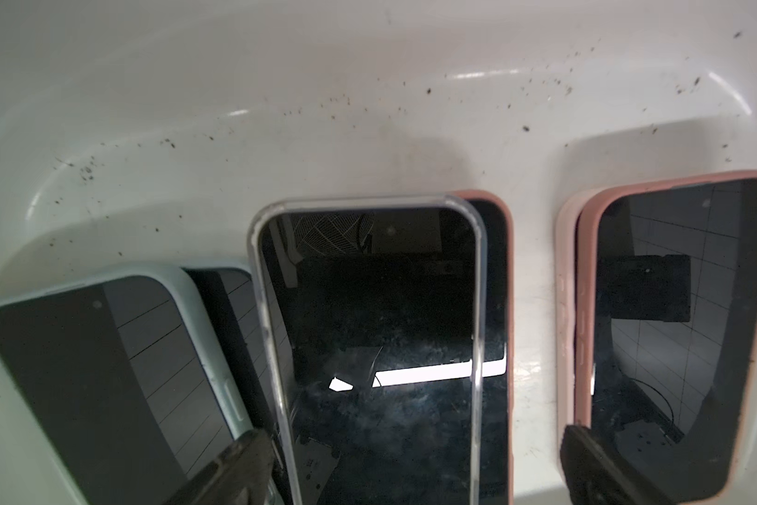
Is the pink-cased phone at (678, 322) found on the right side of the jaws from the camera's view?
yes

Is the mint-cased phone at (91, 378) found on the right side of the jaws from the camera's view?
no

how far forward must the claw go to be level with the pink-cased phone at (678, 322)
approximately 1.6 inches

Determine the vertical component, in the gripper camera image, of the pink-cased phone at (678, 322)'s offset from the gripper's pointing line.
up 0.4 inches

